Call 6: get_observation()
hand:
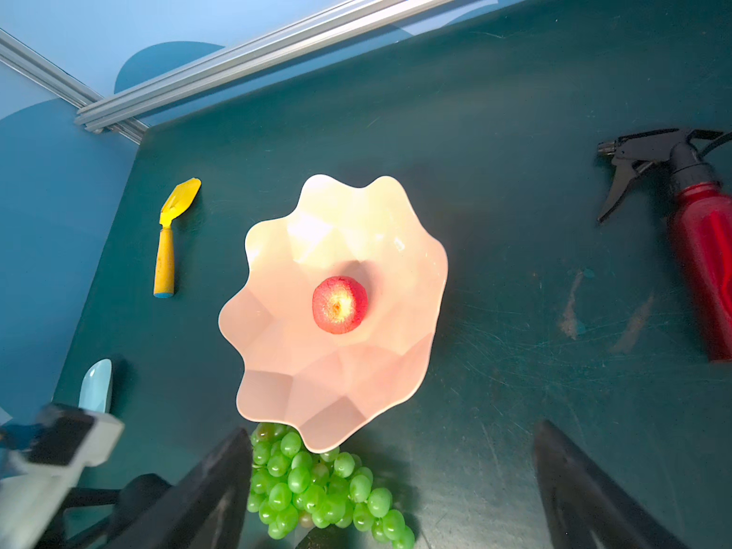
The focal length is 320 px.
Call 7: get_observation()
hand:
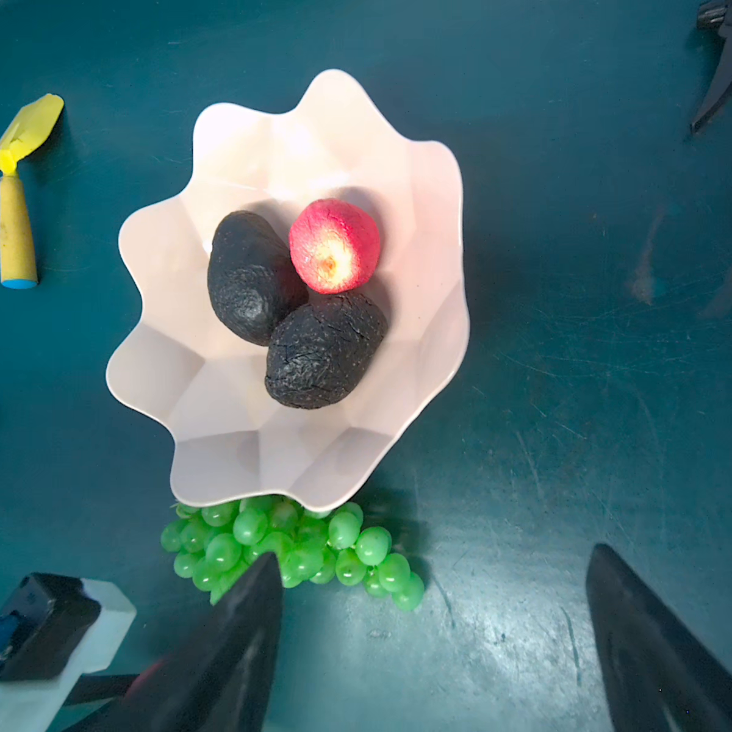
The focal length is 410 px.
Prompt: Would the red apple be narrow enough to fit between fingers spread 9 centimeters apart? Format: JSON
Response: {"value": true}

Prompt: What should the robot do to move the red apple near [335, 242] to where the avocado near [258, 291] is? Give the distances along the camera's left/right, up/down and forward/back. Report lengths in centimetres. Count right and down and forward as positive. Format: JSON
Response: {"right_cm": -5.1, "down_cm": 2.6, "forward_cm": 1.2}

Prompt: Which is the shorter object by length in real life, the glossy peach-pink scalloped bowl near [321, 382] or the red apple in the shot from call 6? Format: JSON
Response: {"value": "red apple"}

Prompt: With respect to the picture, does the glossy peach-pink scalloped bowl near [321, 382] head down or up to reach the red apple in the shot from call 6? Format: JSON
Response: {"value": "up"}

